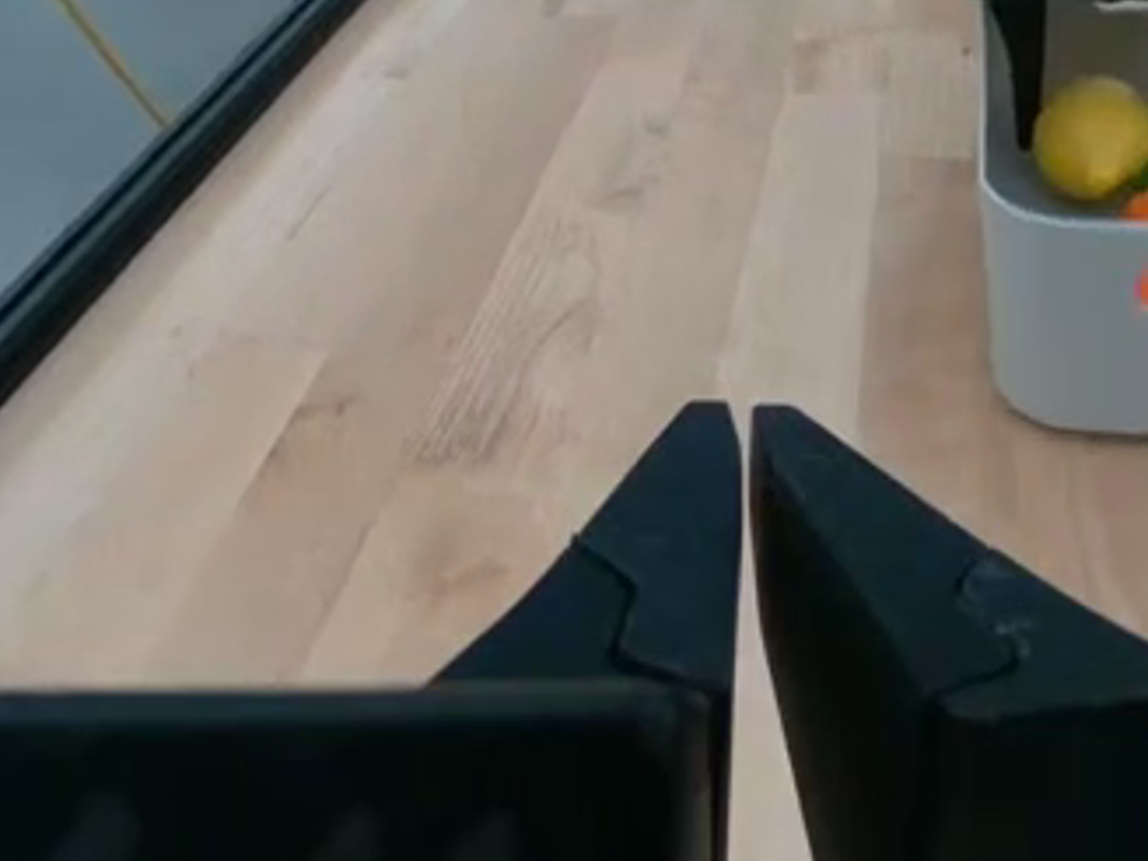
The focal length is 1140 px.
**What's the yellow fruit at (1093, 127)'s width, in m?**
0.041

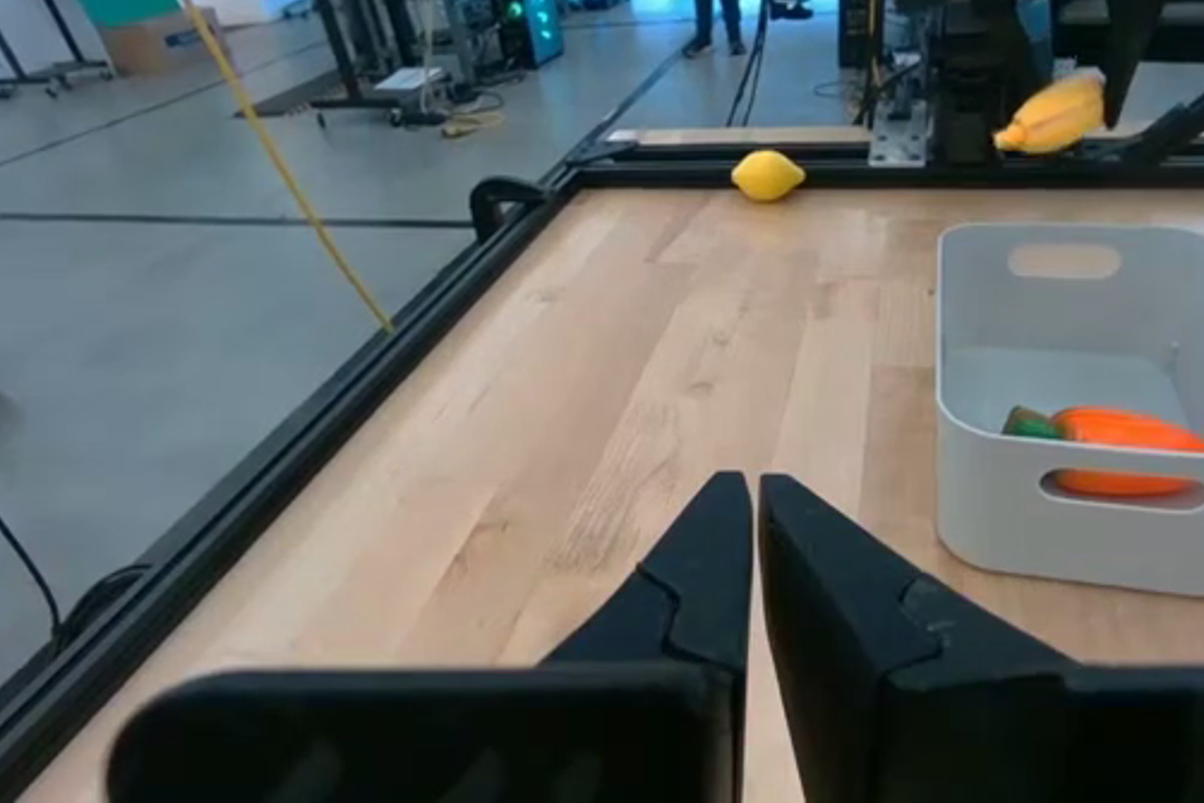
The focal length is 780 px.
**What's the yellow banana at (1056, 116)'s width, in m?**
0.033

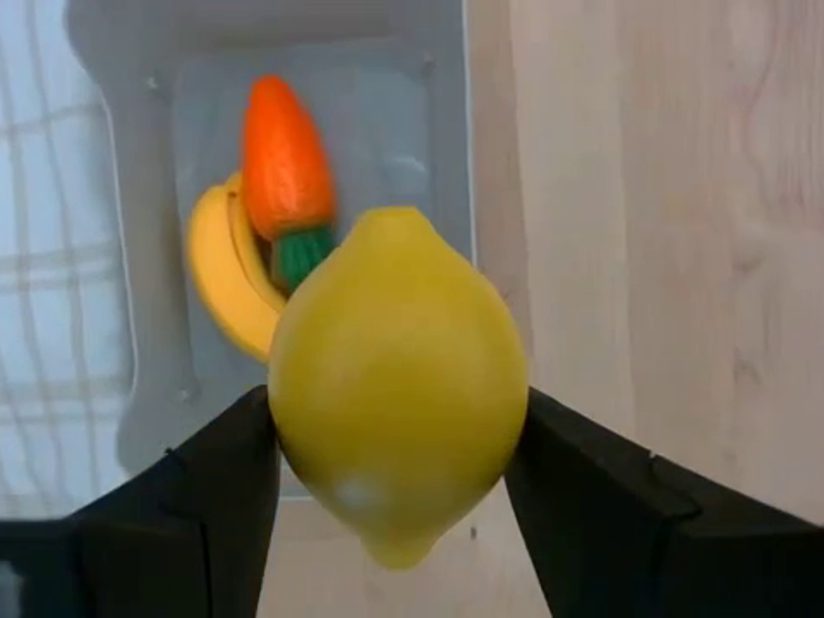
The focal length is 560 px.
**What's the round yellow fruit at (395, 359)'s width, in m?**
0.042

